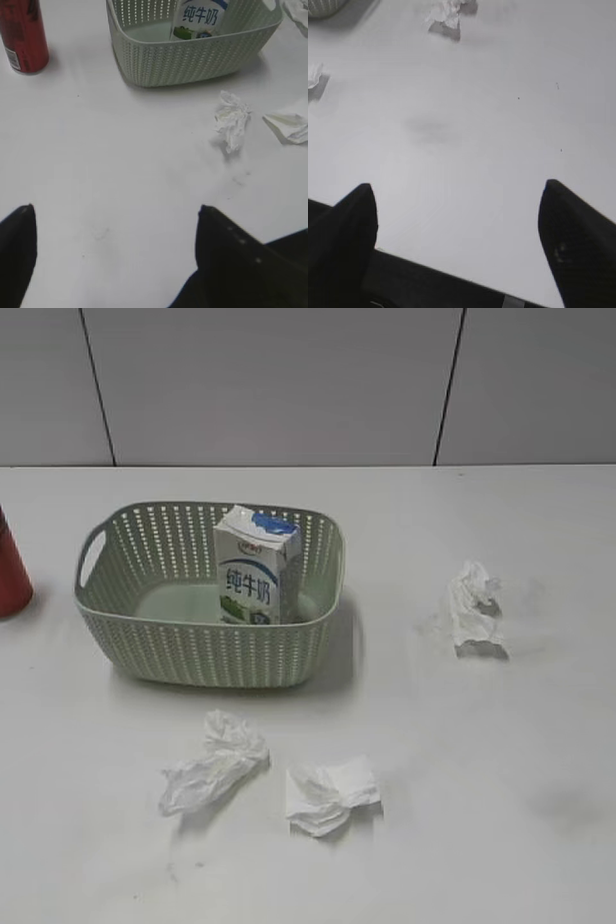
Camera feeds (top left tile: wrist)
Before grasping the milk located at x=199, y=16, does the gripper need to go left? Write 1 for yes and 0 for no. 0
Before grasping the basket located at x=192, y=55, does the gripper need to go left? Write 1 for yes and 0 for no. 0
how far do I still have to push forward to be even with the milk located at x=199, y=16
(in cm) 37.2
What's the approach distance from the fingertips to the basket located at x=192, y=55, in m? 0.293
